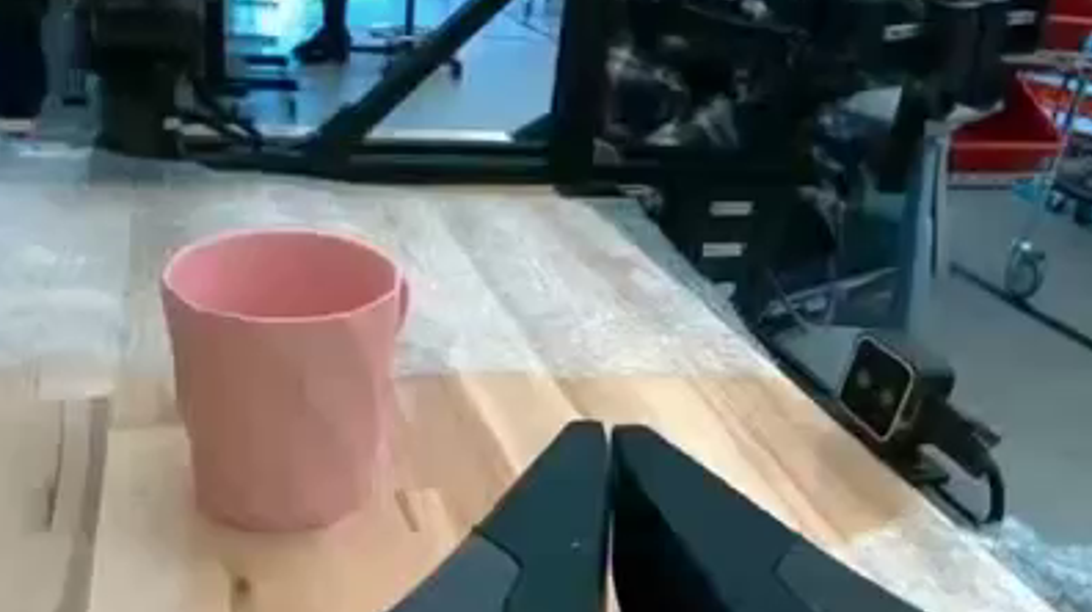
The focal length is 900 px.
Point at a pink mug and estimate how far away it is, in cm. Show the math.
Pixel: (290, 436)
Edge pixels: (285, 232), (285, 527)
Apparent size = 527 - 232 = 295 px
Physical size ≈ 11.8 cm
Distance from the camera = focal length * physical size / apparent size = 900 * 11.8 / 295 = 36.0 cm
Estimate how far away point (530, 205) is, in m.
0.728
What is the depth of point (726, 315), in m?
0.574
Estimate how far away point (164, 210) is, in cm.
62.2
